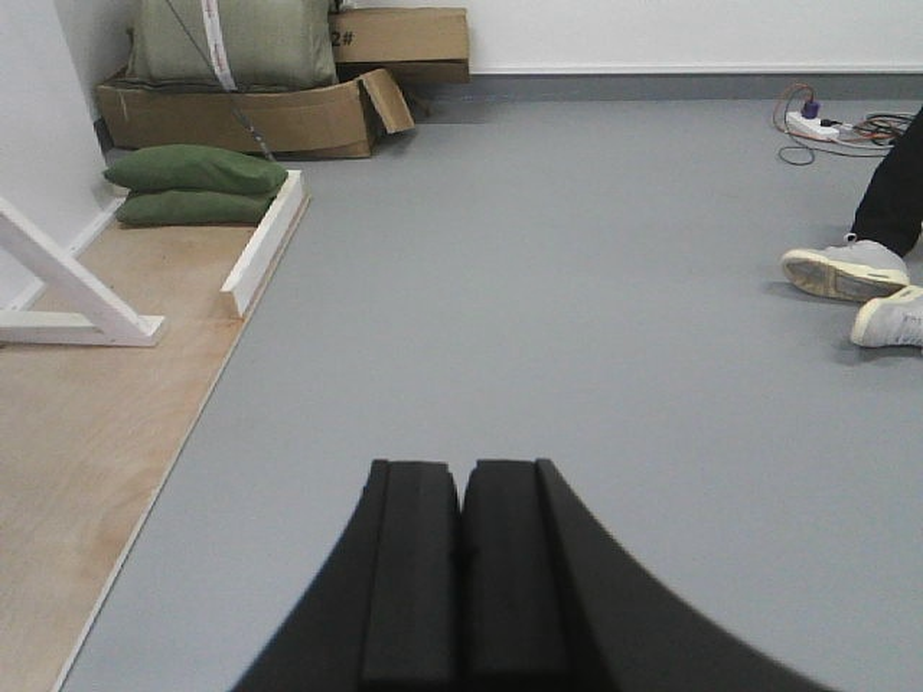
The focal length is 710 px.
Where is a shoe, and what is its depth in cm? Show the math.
Pixel: (860, 270)
Edge pixels: (841, 247), (848, 299)
Size in the image = sqrt((848 - 841)^2 + (299 - 247)^2) = 52 px
True size: about 12.3 cm
Distance = focal length * true size / size in the image = 710 * 12.3 / 52 = 167.9 cm
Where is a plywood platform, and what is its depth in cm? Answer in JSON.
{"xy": [97, 421], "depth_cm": 142.5}
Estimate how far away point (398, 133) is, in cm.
265.9
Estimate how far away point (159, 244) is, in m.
1.988
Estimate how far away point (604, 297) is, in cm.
176.2
